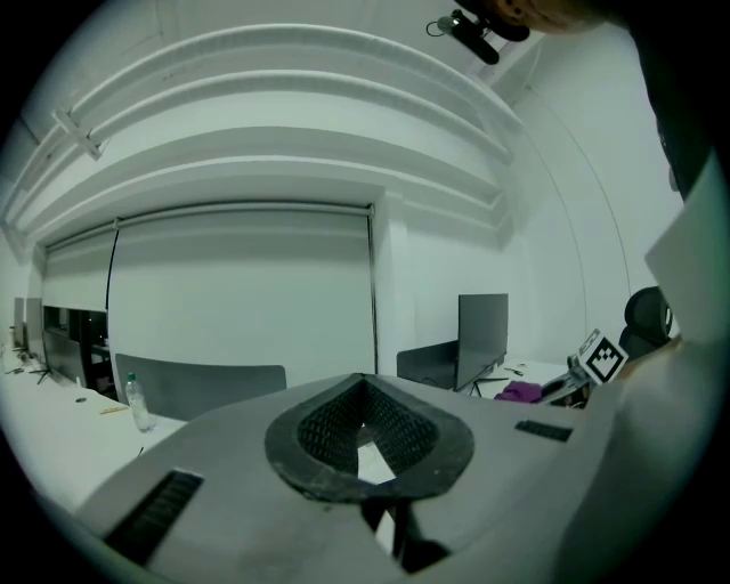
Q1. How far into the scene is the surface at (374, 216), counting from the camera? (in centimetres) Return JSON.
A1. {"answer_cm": 94.8}

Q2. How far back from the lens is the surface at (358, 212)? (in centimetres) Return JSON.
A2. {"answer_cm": 95.2}

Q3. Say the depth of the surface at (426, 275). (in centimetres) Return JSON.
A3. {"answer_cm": 83.8}

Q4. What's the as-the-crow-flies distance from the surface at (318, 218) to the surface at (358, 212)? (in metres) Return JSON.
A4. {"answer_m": 0.233}

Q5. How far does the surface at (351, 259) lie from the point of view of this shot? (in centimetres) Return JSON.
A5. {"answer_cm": 93.3}

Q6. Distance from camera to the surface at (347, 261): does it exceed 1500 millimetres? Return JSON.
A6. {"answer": false}

